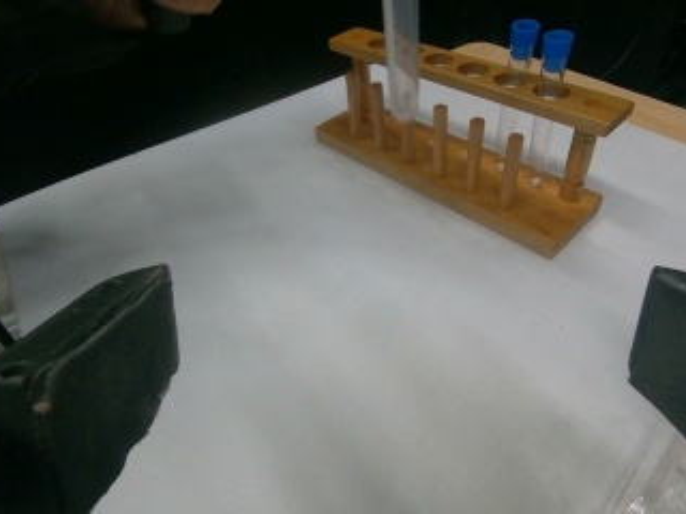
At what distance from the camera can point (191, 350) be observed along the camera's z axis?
285 millimetres

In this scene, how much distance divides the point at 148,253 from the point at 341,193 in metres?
0.15

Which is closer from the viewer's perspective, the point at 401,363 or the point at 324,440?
the point at 324,440

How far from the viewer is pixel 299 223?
14.11 inches

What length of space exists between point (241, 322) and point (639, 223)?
0.924 ft

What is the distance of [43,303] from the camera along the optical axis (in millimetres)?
328

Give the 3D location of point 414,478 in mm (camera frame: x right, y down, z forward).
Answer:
(34, 104, 217)

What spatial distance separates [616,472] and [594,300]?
10.4 centimetres

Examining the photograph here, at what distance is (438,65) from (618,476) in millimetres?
279

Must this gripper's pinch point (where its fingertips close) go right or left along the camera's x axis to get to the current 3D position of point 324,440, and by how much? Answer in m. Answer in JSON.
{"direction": "left", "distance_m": 0.021}

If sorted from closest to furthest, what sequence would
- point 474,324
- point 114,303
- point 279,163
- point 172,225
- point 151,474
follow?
point 114,303 < point 151,474 < point 474,324 < point 172,225 < point 279,163

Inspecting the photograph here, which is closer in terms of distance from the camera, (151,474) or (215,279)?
(151,474)

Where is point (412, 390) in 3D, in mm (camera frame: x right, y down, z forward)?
(37, 72, 249)

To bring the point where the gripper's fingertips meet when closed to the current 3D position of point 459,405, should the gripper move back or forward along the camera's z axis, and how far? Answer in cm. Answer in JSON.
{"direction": "forward", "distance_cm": 12.8}

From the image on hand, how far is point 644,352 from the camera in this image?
82mm

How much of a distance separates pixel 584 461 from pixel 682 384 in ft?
0.55

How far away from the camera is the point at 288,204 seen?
1.238 ft

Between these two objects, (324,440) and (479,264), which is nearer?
(324,440)

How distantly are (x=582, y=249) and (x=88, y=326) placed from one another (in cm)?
31.3

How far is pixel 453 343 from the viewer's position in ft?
0.88

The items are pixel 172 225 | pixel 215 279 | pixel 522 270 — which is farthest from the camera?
pixel 172 225

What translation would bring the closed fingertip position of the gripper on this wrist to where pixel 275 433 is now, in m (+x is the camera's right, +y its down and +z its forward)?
(-0.046, 0.085, 0.128)

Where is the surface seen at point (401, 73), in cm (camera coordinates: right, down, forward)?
(3.0, -9.3, 23.6)

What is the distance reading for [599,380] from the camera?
0.24 metres

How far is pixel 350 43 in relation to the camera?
15.15 inches

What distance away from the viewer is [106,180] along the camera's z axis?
17.04 inches

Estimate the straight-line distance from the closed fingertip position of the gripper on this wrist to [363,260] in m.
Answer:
0.21
